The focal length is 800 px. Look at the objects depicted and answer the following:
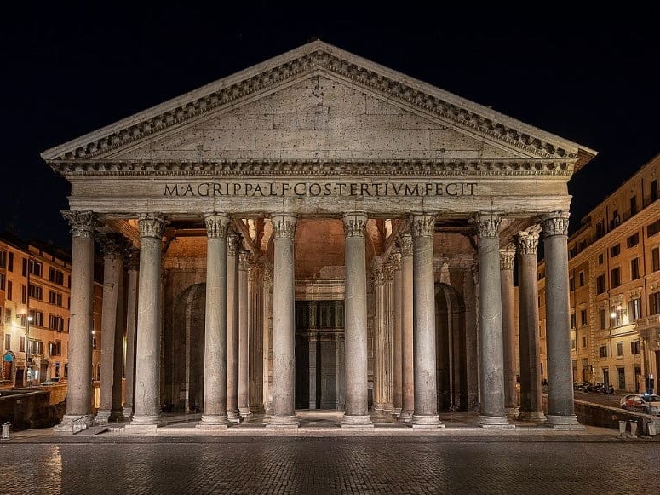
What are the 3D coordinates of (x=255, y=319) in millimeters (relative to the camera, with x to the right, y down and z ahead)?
(-3474, 3393, 37303)

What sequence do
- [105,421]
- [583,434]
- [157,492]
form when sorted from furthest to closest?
[105,421], [583,434], [157,492]

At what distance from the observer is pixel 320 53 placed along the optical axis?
28233 millimetres

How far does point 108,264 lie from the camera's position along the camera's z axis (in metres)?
32.7

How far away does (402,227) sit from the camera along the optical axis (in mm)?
32102

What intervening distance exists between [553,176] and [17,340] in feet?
159

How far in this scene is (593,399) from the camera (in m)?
51.3

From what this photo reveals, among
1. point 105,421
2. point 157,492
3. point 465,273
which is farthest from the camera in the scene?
point 465,273

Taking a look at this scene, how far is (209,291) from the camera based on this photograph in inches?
1105

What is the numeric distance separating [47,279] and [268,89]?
4750 centimetres

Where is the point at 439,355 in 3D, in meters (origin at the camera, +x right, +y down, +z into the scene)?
(5.35, 5.31, 39.08)

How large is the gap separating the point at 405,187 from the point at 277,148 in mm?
4770

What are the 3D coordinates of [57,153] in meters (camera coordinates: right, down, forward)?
(-9.49, -3.26, 27.69)

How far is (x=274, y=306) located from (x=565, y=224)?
35.4 ft

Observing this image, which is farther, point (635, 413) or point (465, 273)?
point (465, 273)

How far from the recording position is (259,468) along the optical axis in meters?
18.7

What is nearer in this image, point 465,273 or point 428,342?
point 428,342

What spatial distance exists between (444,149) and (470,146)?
3.01 ft

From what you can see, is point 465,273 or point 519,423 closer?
point 519,423

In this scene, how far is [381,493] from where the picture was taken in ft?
49.8

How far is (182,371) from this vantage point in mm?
38325

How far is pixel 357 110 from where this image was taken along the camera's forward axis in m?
28.5

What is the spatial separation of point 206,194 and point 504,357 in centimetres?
1412
